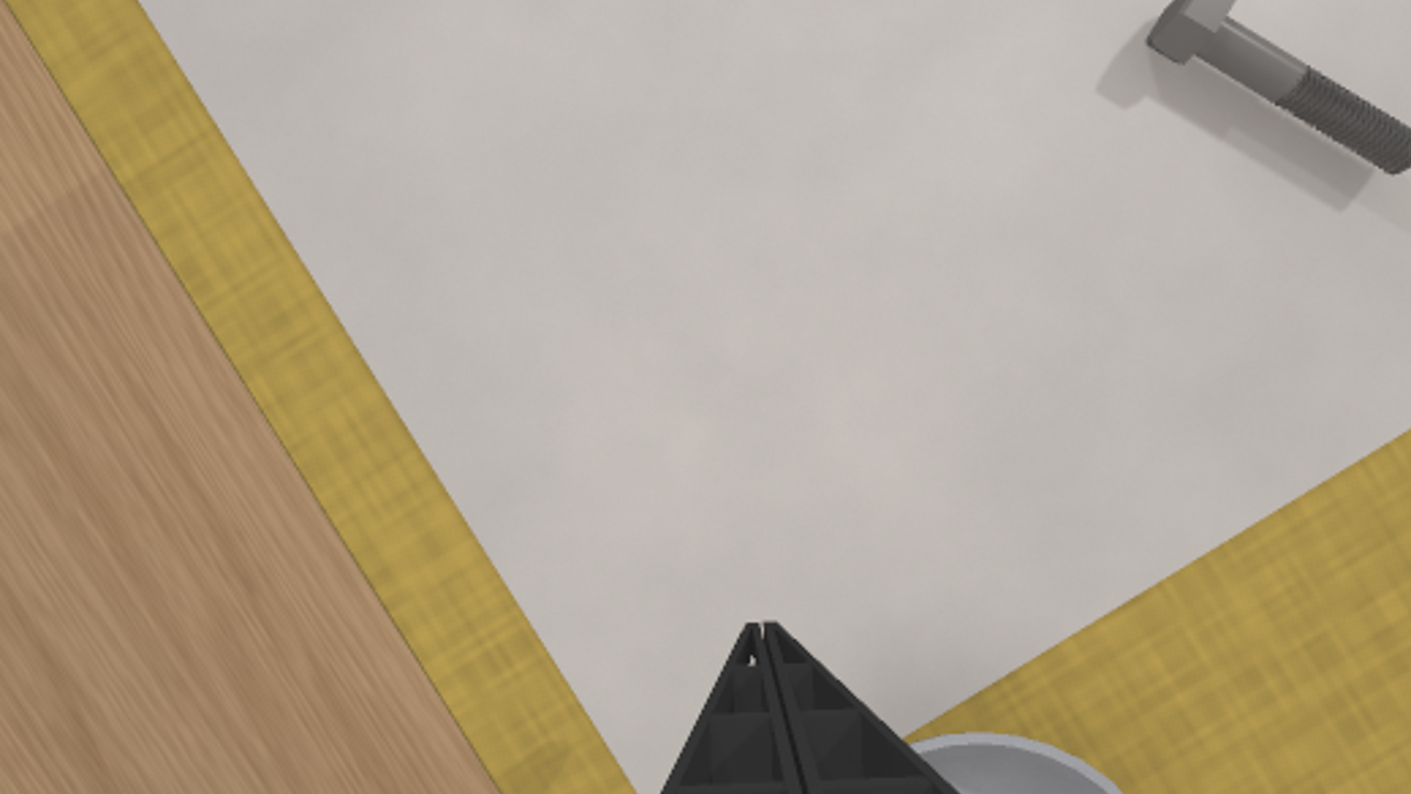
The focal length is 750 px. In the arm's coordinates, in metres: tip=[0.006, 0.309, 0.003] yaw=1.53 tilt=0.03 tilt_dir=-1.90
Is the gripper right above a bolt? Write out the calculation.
Bolt: pixel (1281, 77)
Going straight down, the gripper lands at: (752, 561)
Gap right in the image ≈ 0.151 m
Gap up in the image ≈ 0.134 m
Image right, in the arm's axes = (cos(yaw), sin(yaw)) = (cos(1.53), sin(1.53)) = (0.041, 0.999)
Image up, in the arm's axes = (-sin(yaw), cos(yaw)) = (-0.999, 0.041)
Move = gap right × image right + gap up × image up = 0.151 × (0.041, 0.999) + 0.134 × (-0.999, 0.041) = (-0.128, 0.156) m
Goal = tip + move = (0.006, 0.309) + (-0.128, 0.156) = (-0.122, 0.465) m
Distance to move = √((-0.128)² + 0.156²) = 0.202 m
Lined up (within 0.02 m)? 0.202 ≥ 0.02, so no
